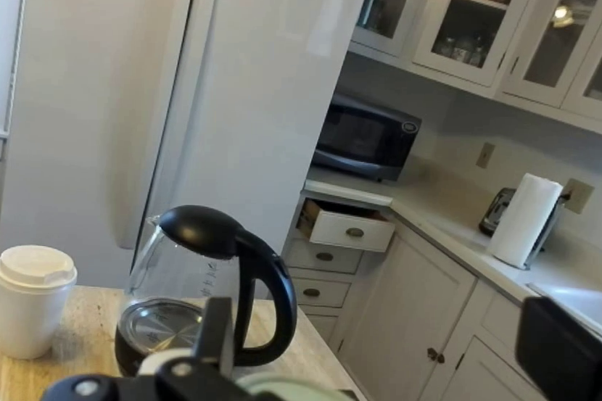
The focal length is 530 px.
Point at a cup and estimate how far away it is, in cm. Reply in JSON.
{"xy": [33, 268], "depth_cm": 61.0}
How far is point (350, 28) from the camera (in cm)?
166.1
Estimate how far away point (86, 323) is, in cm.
75.1
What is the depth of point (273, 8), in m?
1.535
